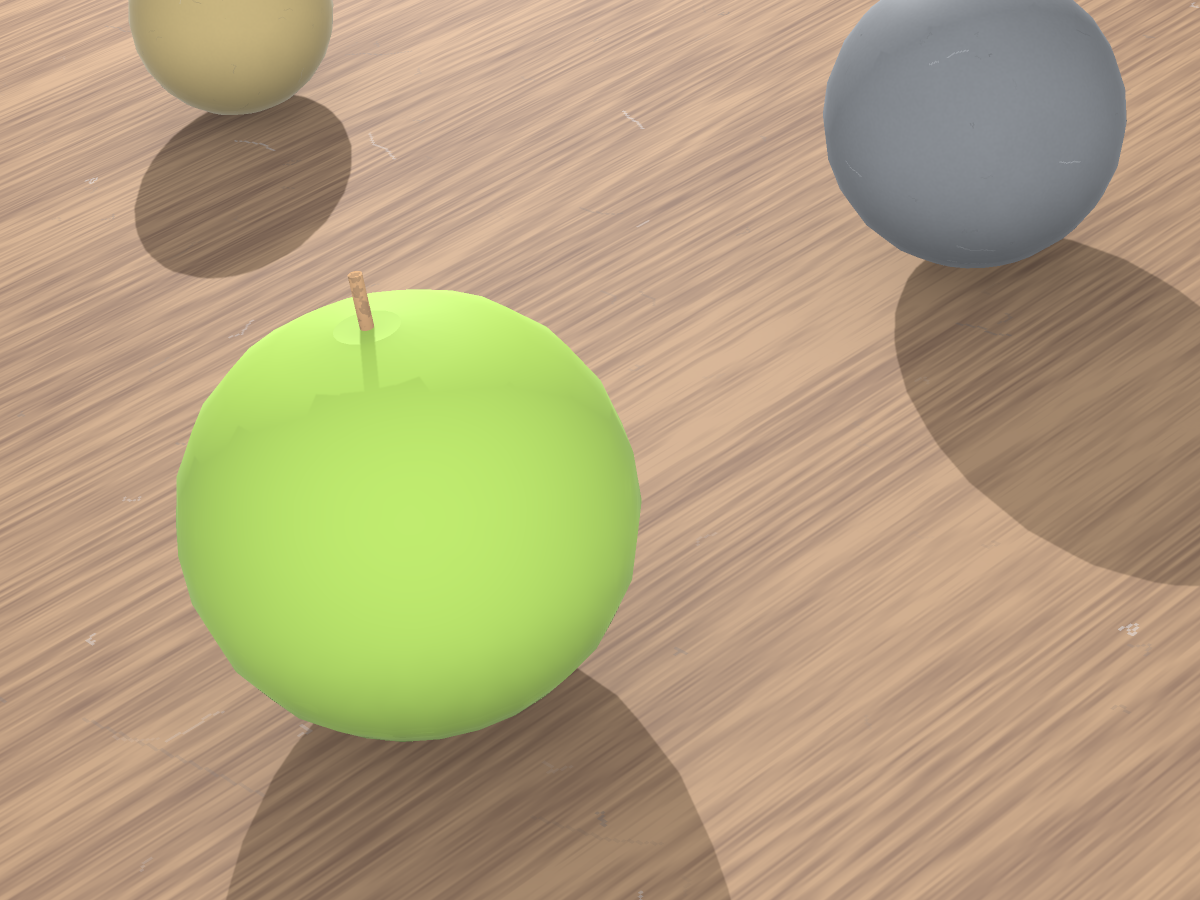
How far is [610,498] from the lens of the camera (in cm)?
43.0

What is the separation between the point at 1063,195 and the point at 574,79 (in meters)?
0.199

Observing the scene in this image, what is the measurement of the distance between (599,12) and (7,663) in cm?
32.1

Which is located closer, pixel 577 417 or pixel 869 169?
pixel 577 417

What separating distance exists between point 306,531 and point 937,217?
189 millimetres

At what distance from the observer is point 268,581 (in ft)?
1.366

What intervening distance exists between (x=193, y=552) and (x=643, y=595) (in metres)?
0.095

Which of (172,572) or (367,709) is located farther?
(172,572)

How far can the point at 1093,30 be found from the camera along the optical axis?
54.7cm

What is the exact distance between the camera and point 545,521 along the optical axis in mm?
418

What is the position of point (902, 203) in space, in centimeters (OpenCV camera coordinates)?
(6.5, -5.3, 54.6)

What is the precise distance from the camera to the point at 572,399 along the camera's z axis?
0.429 m

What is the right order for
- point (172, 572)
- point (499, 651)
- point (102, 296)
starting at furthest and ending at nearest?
point (102, 296)
point (172, 572)
point (499, 651)

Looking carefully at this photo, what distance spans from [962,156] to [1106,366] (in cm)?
5.3

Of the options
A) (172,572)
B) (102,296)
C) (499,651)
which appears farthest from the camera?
(102,296)

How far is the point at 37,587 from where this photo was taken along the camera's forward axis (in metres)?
0.520

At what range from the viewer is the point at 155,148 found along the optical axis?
708mm

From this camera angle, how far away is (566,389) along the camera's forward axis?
1.410ft

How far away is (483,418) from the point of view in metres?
0.416

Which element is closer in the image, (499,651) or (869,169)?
(499,651)

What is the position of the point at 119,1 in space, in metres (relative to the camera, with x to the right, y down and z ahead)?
(-0.155, -0.144, 0.816)

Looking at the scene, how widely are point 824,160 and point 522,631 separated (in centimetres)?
24.8

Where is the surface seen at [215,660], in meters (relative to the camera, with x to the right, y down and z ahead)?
(-0.074, 0.040, 0.488)
